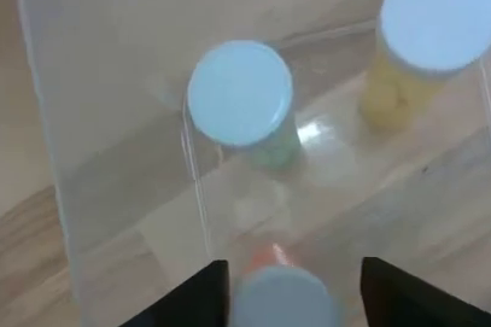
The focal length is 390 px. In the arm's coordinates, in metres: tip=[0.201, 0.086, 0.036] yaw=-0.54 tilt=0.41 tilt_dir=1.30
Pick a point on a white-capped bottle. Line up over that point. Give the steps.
White-capped bottle: at (282, 325)
Going straight down, the gripper lands at: (293, 272)
Gap right in the image ≈ -0.003 m
Gap up in the image ≈ -0.016 m
Image right, in the arm's axes = (cos(yaw), sin(yaw)) = (cos(-0.54), sin(-0.54)) = (0.858, -0.514)
Image up, in the arm's axes = (-sin(yaw), cos(yaw)) = (0.514, 0.858)
Move = gap right × image right + gap up × image up = -0.003 × (0.858, -0.514) + (-0.016) × (0.514, 0.858) = (-0.011, -0.012) m
Target = tip + move = (0.201, 0.086) + (-0.011, -0.012) = (0.190, 0.074) m
Distance to move = √((-0.011)² + (-0.012)²) = 0.016 m
Lined up to begin with (within 0.02 m)? 0.016 < 0.02, so yes
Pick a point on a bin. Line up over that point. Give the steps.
Bin: at (66, 216)
Going straight down, the gripper lands at: (293, 272)
Gap right in the image ≈ -0.100 m
Gap up in the image ≈ 0.018 m
Image right, in the arm's axes = (cos(yaw), sin(yaw)) = (cos(-0.54), sin(-0.54)) = (0.858, -0.514)
Image up, in the arm's axes = (-sin(yaw), cos(yaw)) = (0.514, 0.858)
Move = gap right × image right + gap up × image up = -0.100 × (0.858, -0.514) + 0.018 × (0.514, 0.858) = (-0.077, 0.067) m
Target = tip + move = (0.201, 0.086) + (-0.077, 0.067) = (0.124, 0.153) m
Distance to move = √((-0.077)² + 0.067²) = 0.102 m
Lined up to begin with (within 0.02 m)? 0.102 ≥ 0.02, so no
